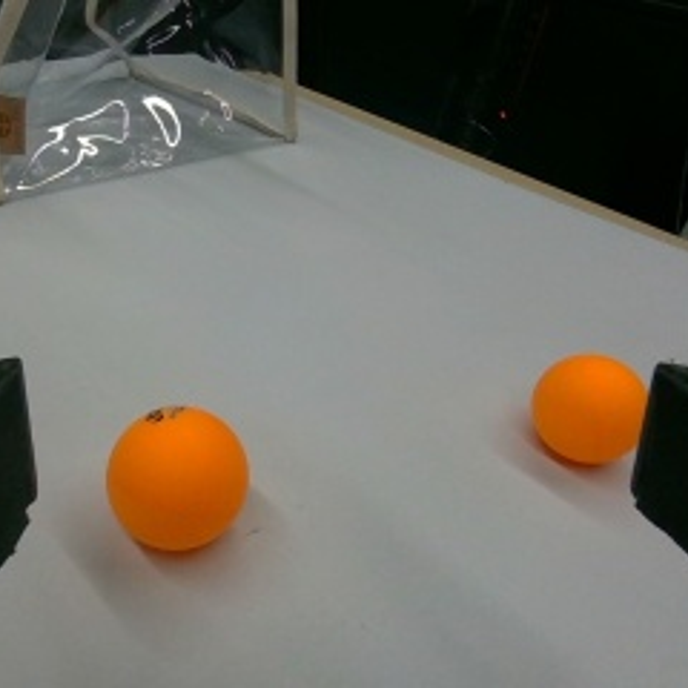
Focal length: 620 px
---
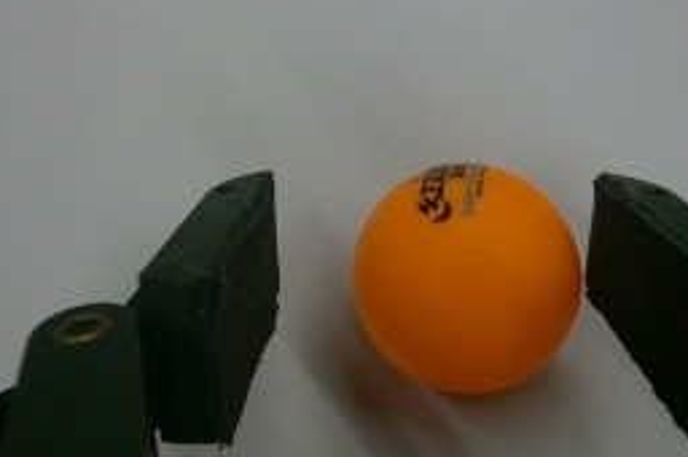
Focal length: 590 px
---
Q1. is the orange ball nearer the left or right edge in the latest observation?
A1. Right.

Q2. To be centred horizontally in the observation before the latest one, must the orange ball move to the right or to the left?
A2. Right.

